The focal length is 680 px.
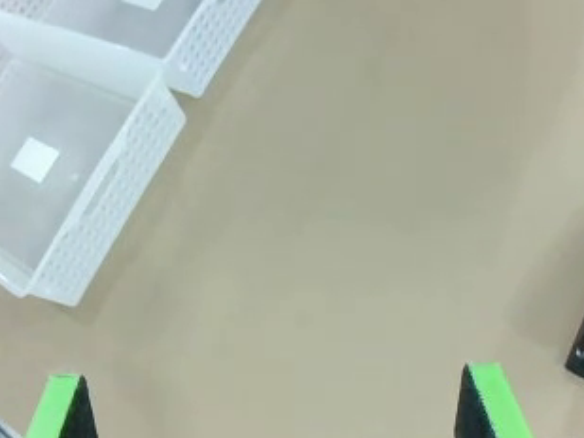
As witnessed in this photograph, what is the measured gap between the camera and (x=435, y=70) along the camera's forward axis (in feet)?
1.762

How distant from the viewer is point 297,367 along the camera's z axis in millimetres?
482

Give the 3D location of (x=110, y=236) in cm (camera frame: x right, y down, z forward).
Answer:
(-15.2, 1.6, 56.3)

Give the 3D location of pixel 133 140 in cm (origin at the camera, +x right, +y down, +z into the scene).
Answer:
(-12.7, -6.2, 53.7)

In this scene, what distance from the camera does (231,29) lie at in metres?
0.601

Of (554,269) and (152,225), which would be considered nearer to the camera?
(554,269)

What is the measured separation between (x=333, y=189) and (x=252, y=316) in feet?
0.375

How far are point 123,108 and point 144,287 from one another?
182 mm

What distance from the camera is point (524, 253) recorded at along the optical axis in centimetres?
46.1

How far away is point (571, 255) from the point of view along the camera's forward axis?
450 mm

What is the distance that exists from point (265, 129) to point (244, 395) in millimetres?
219

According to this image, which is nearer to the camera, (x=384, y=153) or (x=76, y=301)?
(x=384, y=153)

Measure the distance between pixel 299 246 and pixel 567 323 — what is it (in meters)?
0.205

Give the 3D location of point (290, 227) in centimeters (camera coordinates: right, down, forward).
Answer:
(-0.1, 0.7, 52.7)

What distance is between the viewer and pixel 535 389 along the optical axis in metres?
0.425

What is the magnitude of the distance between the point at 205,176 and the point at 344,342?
0.615ft

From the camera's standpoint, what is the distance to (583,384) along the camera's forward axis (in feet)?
1.366

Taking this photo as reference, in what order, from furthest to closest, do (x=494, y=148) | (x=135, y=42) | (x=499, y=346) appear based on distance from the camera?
(x=135, y=42)
(x=494, y=148)
(x=499, y=346)

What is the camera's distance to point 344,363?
1.555ft

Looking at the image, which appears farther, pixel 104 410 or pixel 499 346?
pixel 104 410

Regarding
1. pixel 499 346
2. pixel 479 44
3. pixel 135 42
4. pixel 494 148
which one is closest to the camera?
pixel 499 346

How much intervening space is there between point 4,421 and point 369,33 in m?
0.461

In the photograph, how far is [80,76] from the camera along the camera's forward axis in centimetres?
64.7
